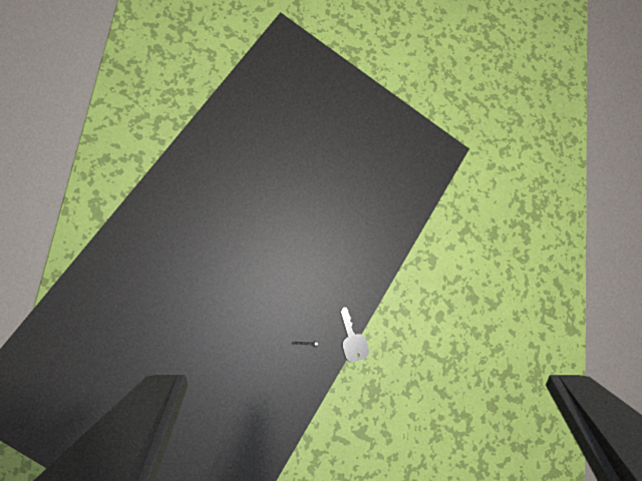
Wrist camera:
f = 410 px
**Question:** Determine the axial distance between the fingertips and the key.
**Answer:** 22 cm

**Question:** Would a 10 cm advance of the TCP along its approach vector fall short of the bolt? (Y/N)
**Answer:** Y

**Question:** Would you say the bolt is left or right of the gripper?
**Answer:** Left

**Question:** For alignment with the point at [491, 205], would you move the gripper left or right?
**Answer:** Right

